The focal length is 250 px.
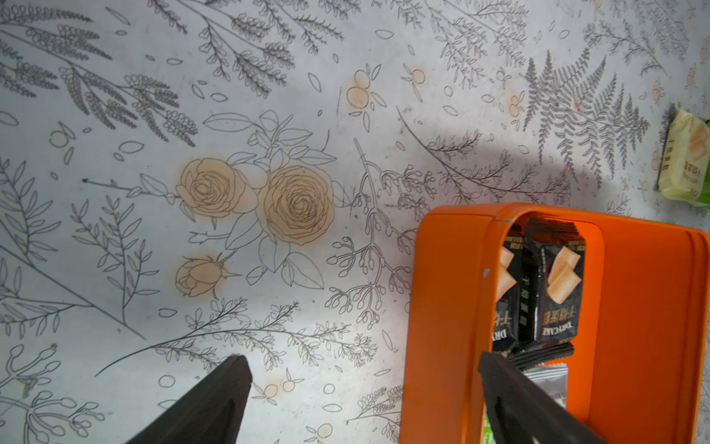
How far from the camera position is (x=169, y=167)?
0.371 ft

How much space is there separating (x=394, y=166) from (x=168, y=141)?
0.114 meters

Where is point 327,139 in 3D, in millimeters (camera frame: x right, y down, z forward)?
(-16, -42, 136)

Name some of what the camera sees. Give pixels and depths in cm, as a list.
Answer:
- black packets (558, 285): 14.9 cm

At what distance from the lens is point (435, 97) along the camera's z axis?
0.156 metres

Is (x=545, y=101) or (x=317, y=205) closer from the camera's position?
(x=317, y=205)

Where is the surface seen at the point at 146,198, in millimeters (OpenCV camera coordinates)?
(-94, -10, 111)

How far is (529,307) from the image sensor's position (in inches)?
5.80

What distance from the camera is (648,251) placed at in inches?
7.28

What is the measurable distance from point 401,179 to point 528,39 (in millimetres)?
140

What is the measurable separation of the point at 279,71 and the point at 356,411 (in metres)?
0.183

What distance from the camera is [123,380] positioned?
11.2cm

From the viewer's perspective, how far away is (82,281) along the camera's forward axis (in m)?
0.105

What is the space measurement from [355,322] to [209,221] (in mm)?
93

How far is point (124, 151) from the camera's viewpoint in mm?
108

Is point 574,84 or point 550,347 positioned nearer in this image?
point 550,347

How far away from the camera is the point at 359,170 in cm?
14.3

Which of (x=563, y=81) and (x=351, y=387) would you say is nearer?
(x=351, y=387)
